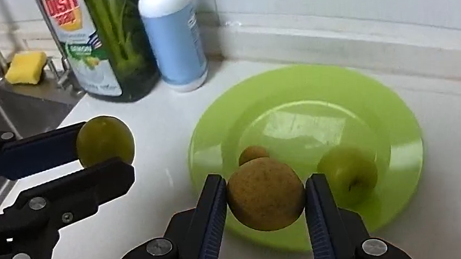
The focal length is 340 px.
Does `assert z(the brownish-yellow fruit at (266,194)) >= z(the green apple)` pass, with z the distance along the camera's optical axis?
no
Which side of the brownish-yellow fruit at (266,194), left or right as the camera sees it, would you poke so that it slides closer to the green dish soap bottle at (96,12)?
right
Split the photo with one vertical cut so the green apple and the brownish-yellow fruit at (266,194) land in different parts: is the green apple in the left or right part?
right
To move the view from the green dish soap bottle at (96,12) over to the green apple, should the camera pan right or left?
right
